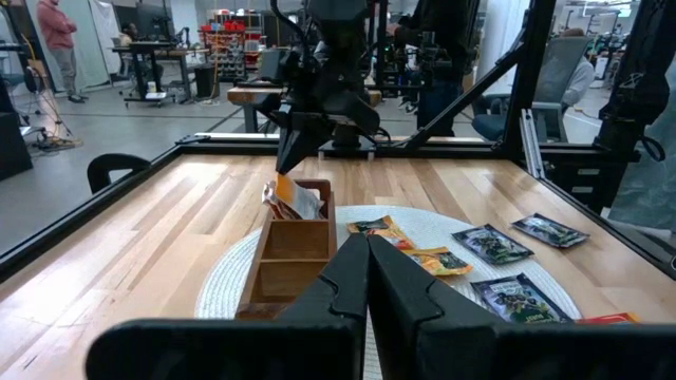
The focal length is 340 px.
**How far ahead of the fingertips is the wooden box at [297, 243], measured along the gripper's pointing direction, in m?**
About 0.242 m.

**Which way is the wooden box from the fingertips, left or right, and how far, in m?**
0.059 m left.

